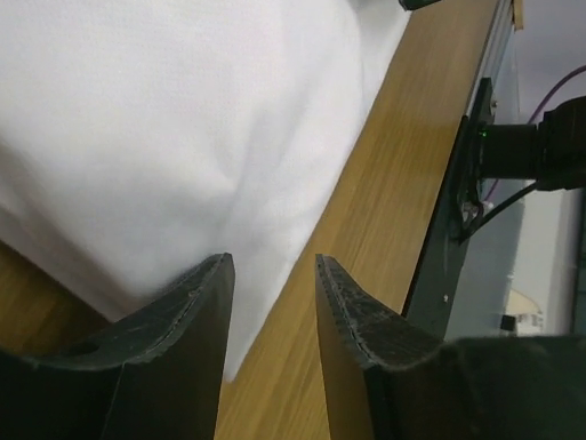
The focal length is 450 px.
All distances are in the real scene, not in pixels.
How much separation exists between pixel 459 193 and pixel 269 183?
1.158 feet

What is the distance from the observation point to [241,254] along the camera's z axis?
15.9cm

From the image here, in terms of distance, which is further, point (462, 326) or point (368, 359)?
point (462, 326)

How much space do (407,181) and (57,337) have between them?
0.28 m

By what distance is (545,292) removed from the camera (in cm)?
196.3

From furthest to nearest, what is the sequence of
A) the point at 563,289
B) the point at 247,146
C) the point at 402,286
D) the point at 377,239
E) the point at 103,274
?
the point at 563,289
the point at 402,286
the point at 377,239
the point at 247,146
the point at 103,274

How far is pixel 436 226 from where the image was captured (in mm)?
419

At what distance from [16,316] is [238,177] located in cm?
7.4

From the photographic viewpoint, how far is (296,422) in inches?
9.20

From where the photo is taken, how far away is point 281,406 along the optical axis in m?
0.22

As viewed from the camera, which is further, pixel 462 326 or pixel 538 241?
pixel 538 241

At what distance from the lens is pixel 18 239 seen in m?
0.11

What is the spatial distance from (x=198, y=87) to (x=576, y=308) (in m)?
2.45

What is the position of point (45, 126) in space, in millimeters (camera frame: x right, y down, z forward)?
(-53, -20, 95)

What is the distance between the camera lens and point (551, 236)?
6.565 feet

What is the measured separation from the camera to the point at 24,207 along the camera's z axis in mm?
102

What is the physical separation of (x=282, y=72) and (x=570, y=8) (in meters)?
0.71

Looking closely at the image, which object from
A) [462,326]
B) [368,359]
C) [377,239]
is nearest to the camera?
[368,359]

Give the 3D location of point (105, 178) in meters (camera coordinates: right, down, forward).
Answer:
(-0.046, -0.010, 0.108)

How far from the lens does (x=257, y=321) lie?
0.18 m

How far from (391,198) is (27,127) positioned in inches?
10.18

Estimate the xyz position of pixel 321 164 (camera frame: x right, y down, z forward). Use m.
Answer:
(0.012, -0.024, 0.192)

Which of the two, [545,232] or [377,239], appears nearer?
[377,239]
